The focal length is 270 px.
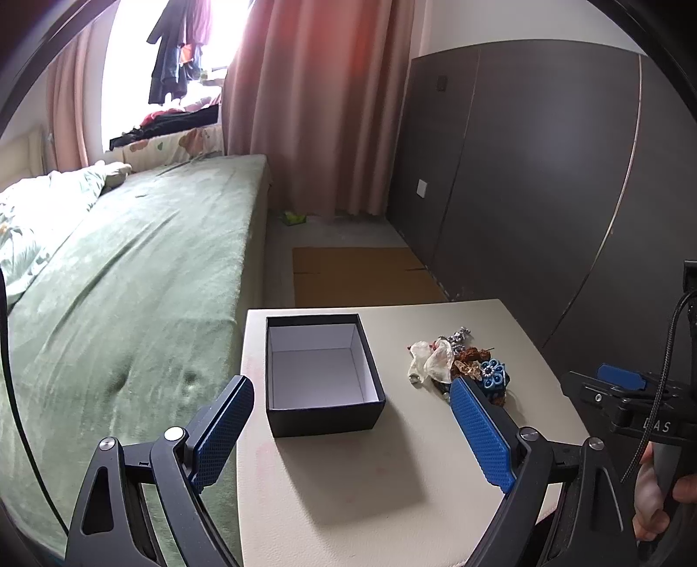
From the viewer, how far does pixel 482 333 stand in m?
0.381

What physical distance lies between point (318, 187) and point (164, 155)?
1.049 meters

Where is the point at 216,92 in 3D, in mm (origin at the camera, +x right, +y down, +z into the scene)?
(-1155, -1813, 1558)

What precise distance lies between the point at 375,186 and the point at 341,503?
169.1 cm

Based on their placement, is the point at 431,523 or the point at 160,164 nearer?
the point at 431,523

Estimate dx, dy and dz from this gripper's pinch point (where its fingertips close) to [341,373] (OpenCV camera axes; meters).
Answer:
(-0.010, 0.047, 0.172)

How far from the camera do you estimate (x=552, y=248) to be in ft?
1.994

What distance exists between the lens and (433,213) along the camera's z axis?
124.2 cm

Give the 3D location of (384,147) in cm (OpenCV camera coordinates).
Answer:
(20.4, -94.8, 142.8)

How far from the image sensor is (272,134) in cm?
128.1

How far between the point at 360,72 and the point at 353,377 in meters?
1.585

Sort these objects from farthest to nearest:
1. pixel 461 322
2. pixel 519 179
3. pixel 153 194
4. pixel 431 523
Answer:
1. pixel 153 194
2. pixel 519 179
3. pixel 461 322
4. pixel 431 523

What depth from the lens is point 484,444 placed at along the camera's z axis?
0.235 ft

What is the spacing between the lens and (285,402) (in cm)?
26.4

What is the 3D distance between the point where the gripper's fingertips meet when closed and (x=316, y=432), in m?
0.140

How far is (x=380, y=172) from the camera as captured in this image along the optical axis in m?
1.532

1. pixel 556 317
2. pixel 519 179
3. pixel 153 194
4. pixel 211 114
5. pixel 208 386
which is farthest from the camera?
pixel 211 114

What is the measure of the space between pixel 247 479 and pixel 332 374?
0.501 feet

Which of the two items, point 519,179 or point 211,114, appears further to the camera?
point 211,114

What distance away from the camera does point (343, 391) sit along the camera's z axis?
0.932ft

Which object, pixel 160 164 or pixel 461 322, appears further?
pixel 160 164

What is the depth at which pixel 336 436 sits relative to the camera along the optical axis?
9.58 inches

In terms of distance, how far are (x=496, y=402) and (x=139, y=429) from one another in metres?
0.410

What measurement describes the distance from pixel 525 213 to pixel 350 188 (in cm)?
112.7

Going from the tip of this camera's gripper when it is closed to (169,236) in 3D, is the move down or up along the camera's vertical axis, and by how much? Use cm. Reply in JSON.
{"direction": "up", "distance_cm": 19.3}

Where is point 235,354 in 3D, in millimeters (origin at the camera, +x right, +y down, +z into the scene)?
(-153, 68, 327)

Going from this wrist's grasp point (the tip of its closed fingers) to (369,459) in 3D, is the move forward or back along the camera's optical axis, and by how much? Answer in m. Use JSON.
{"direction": "forward", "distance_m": 0.097}
